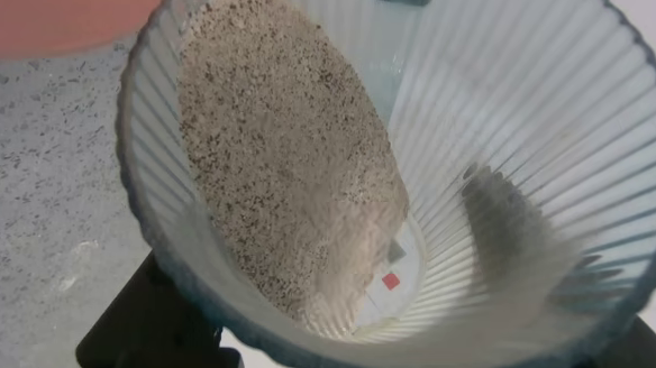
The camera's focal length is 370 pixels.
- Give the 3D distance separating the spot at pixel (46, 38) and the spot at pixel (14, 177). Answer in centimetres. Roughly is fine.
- roughly 14 cm
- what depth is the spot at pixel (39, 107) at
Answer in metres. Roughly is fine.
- The spot at pixel (39, 107) sits about 0.17 m away.
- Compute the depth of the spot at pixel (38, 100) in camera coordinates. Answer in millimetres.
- Roughly 170 mm from the viewpoint.
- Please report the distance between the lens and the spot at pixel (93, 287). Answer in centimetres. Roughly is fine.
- It's about 34 cm away.
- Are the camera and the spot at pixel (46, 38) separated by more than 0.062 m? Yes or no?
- yes
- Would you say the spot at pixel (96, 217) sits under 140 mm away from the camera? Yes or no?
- no
